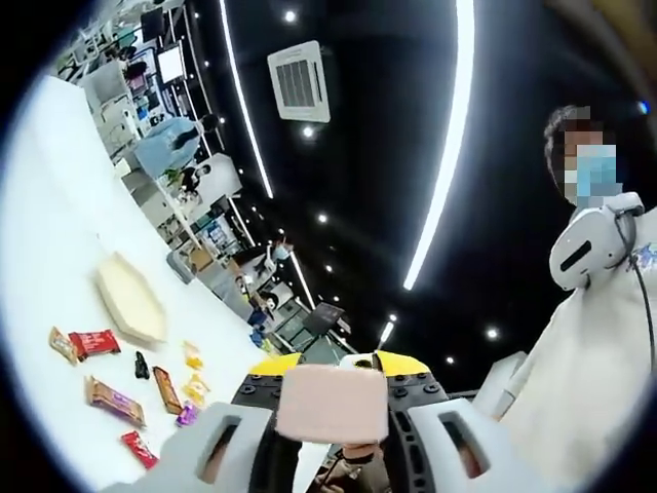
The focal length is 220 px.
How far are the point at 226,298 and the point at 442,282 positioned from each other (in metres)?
2.56

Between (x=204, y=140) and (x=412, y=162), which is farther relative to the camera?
(x=204, y=140)

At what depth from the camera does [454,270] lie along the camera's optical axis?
7.842 ft

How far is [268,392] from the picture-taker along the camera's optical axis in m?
0.07

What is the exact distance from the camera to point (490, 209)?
1.60 meters

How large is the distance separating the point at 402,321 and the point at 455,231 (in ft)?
8.26

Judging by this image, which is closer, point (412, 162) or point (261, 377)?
point (261, 377)

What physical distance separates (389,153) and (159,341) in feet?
7.46

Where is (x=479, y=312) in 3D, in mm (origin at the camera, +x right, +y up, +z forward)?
(1980, -819, 2420)

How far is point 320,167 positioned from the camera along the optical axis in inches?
113.20

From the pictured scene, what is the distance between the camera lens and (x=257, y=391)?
6.5 cm

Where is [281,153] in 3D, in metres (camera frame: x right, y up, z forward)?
(-0.888, 1.638, 3.238)

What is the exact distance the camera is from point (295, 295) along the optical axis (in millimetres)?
5512

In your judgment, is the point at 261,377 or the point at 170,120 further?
the point at 170,120

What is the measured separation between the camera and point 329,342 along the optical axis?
17.929 ft

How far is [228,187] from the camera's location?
5063 mm

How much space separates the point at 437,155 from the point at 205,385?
6.955 feet

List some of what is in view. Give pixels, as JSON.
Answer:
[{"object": "container", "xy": [129, 299]}]
